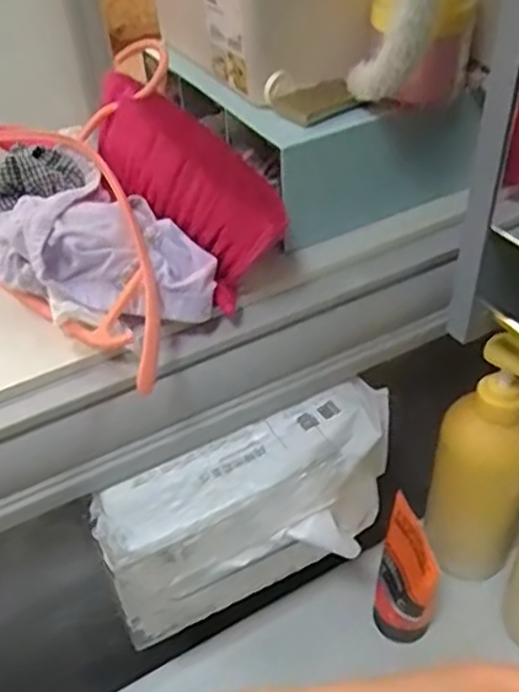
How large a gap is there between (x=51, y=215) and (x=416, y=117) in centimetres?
24.5

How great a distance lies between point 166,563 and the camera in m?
0.436

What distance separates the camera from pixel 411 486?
24.29 inches

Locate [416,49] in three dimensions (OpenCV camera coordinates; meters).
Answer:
(0.084, -0.159, 0.391)

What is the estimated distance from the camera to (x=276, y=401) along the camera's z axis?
1.629 ft

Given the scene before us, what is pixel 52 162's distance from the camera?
492mm

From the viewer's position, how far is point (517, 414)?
1.685ft

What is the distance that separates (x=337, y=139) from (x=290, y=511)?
24.7 centimetres

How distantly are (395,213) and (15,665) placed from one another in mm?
472

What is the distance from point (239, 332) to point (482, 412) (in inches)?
7.60

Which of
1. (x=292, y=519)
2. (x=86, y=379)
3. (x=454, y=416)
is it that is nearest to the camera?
(x=86, y=379)

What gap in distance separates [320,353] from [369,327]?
4.0cm

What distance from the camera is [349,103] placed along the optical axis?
1.524 feet

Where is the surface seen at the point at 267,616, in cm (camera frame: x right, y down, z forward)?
(0.7, 23.9, 61.4)

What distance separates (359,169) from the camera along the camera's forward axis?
481 mm

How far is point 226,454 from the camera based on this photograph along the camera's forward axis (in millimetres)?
484

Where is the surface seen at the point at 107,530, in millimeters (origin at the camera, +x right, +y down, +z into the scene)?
(-96, 116, 439)

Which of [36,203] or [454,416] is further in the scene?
[454,416]

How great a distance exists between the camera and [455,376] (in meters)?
0.589

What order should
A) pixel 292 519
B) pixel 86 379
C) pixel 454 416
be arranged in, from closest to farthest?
1. pixel 86 379
2. pixel 292 519
3. pixel 454 416

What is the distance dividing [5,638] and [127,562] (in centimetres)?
21.4

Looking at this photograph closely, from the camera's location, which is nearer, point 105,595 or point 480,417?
point 480,417
